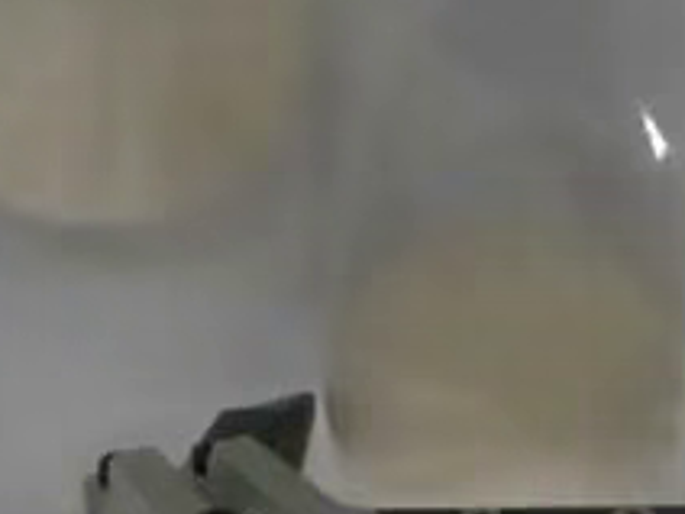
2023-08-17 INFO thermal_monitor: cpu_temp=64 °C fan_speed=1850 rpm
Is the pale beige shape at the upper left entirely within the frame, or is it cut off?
Cut off by the frame

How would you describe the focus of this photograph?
Blurred, with little fine detail

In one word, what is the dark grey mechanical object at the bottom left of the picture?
Gripper

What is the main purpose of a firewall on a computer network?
Filtering network traffic to block unauthorised access

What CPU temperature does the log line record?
The log line records a CPU temperature of 64 °C.

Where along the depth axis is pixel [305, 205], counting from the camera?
approx. 234 millimeters

